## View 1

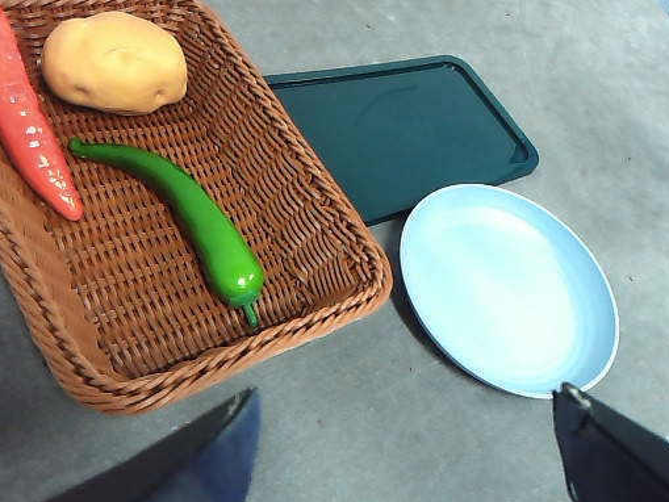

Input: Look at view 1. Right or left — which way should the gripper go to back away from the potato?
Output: right
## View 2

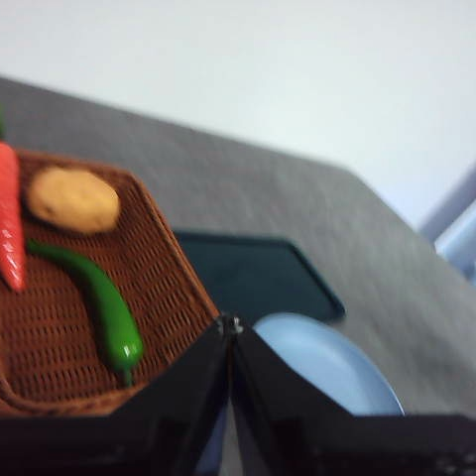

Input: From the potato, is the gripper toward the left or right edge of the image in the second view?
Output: right
